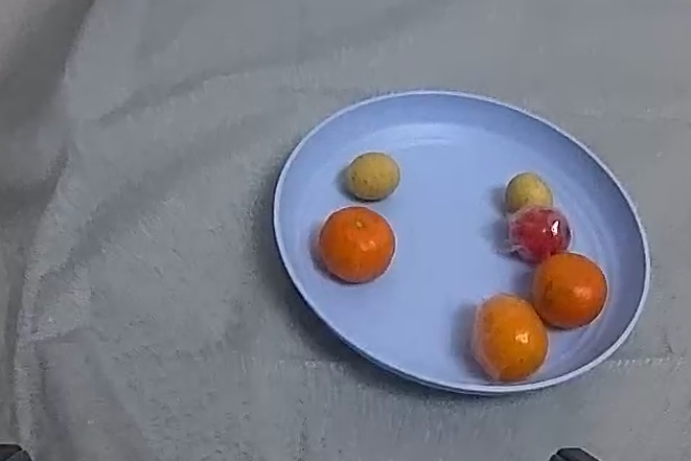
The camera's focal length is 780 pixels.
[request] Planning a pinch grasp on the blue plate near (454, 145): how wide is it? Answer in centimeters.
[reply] 19.8 centimeters.
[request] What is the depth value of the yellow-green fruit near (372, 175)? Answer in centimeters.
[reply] 41.0 centimeters.
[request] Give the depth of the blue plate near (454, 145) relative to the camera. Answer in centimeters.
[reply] 44.2 centimeters.
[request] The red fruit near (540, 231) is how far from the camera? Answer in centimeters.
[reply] 38.6 centimeters.
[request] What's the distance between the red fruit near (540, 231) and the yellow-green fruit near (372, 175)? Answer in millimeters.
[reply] 94 millimeters.
